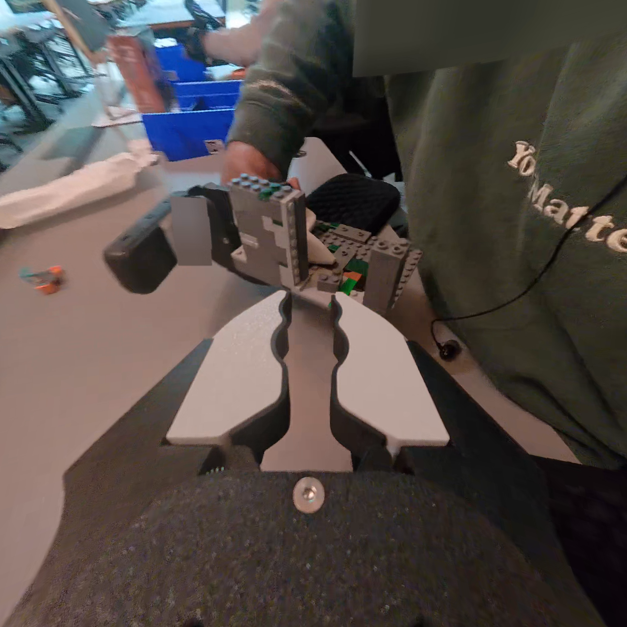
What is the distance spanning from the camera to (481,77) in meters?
0.19

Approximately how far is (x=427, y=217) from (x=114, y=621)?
0.949ft

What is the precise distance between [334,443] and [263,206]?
0.18 m

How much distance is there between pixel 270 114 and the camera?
0.29 metres

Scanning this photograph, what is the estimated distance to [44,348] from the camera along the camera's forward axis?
0.28 m

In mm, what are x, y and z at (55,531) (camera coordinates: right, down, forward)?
(-183, 155, 186)

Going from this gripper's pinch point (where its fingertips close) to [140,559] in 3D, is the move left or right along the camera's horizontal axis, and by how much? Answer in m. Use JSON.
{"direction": "left", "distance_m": 0.026}

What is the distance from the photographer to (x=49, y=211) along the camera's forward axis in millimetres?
414

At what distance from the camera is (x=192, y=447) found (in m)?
0.06

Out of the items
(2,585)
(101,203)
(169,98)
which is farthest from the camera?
(169,98)

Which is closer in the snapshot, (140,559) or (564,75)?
(140,559)

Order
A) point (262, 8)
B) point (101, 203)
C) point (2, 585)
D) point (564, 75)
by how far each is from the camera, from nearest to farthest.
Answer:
point (564, 75), point (2, 585), point (101, 203), point (262, 8)

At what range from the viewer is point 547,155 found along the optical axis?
158 mm

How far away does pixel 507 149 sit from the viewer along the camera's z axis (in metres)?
0.19

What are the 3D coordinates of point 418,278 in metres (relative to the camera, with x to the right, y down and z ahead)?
(0.126, -0.042, 0.315)

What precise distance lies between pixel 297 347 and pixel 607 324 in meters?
0.22

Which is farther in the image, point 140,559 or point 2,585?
point 2,585

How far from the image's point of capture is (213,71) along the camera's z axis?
44.57 inches

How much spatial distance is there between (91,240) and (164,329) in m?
0.24

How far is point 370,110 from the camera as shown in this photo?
717 mm

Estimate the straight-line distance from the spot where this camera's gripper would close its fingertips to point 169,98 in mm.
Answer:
1218

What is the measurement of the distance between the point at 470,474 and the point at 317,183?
48.7 cm

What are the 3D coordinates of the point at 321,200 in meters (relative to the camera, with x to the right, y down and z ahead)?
(0.012, -0.170, 0.395)

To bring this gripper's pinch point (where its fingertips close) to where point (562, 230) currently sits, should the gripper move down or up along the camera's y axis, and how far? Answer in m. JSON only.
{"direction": "up", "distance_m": 0.041}

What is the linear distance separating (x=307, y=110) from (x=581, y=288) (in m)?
0.32

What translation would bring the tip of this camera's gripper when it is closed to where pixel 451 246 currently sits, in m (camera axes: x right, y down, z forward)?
(0.124, -0.050, 0.090)
